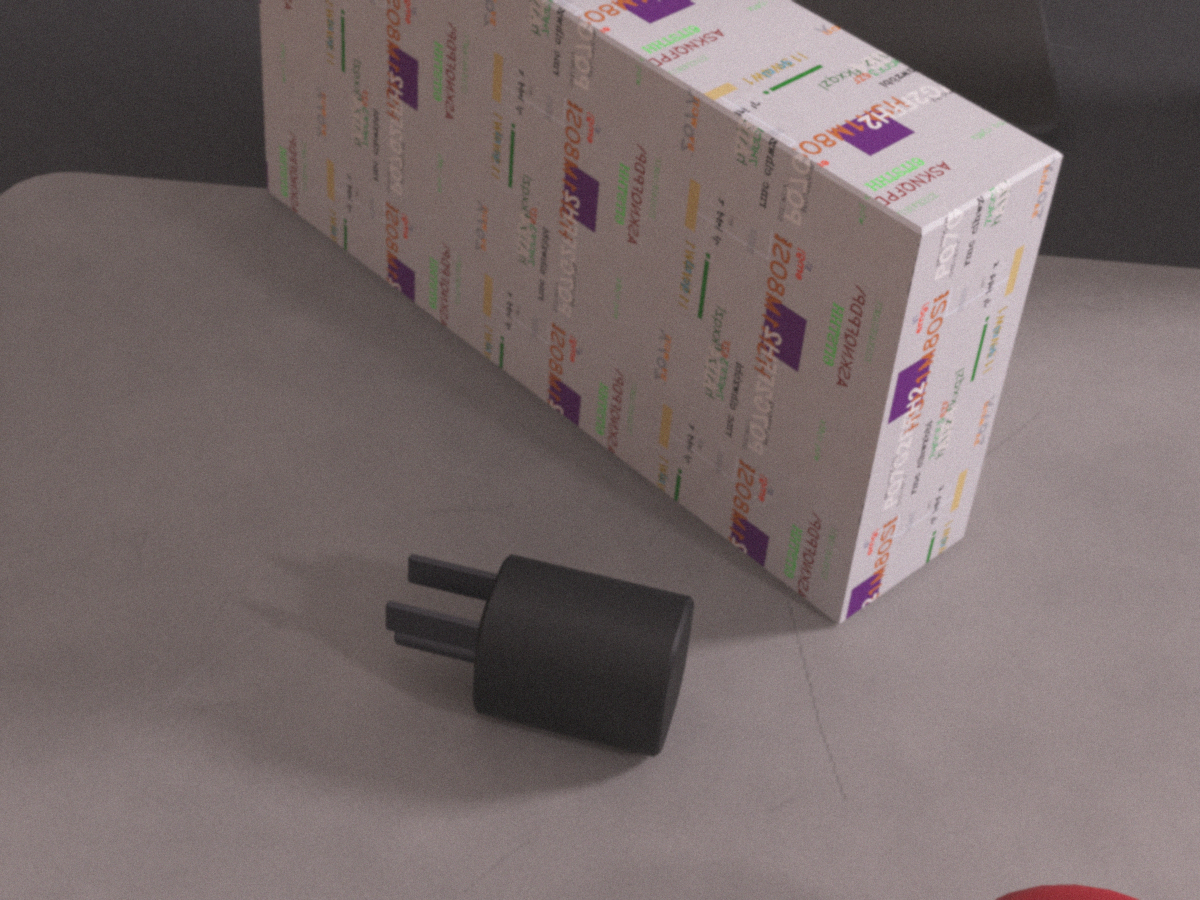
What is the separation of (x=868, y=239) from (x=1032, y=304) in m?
0.148

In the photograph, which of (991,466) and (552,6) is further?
(991,466)

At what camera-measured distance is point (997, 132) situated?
1.236 ft

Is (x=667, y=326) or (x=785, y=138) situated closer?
(x=785, y=138)

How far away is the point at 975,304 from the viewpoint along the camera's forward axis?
0.382 metres

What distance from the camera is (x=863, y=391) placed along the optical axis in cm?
38.1

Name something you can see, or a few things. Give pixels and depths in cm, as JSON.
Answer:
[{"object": "charger", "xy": [559, 647], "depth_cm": 37.2}]

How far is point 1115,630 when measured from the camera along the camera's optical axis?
0.421m

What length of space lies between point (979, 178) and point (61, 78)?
0.276m

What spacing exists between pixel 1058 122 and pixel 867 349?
0.655 ft

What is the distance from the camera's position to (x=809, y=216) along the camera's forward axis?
0.371m

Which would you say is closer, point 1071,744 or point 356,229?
point 1071,744

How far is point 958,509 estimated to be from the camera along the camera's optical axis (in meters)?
0.428

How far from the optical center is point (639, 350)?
42.6 centimetres

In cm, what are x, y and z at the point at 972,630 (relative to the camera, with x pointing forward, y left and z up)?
(41.9, -7.4, -3.6)

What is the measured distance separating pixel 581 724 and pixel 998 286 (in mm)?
110

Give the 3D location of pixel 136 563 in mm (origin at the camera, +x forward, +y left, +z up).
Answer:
(416, 92, -22)

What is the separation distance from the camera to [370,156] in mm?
470
